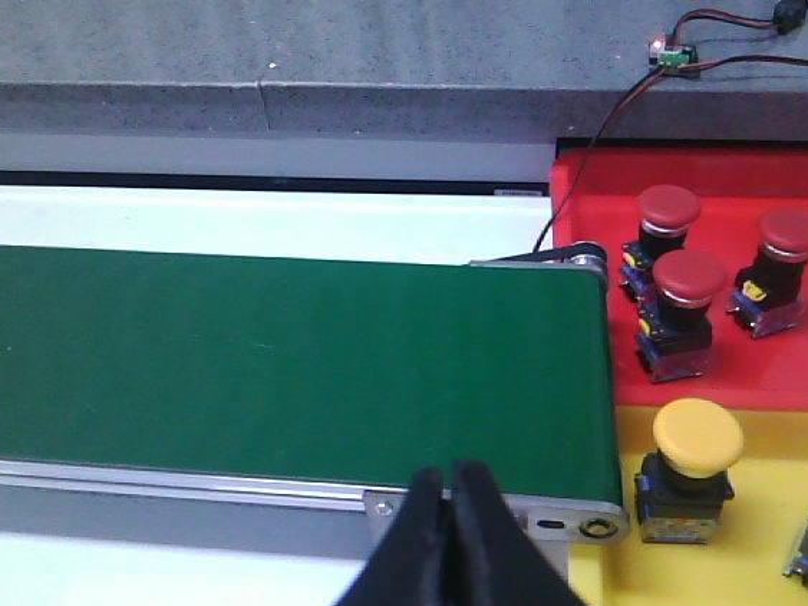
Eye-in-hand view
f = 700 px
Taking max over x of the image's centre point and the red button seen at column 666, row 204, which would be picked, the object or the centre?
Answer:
The object
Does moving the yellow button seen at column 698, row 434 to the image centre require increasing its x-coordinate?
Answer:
No
